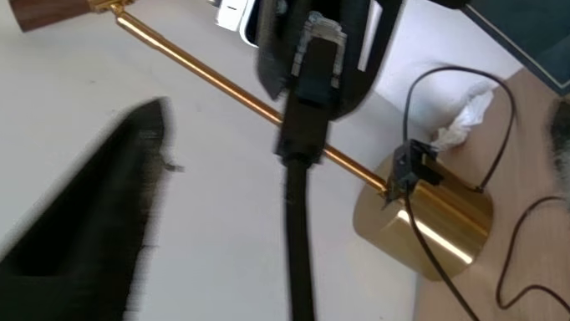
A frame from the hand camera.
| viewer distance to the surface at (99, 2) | 507 mm. |
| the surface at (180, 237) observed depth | 495 mm. |
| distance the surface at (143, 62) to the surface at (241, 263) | 237 mm. |
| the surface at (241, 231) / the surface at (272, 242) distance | 35 mm. |
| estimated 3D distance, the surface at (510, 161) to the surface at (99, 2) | 459 mm. |
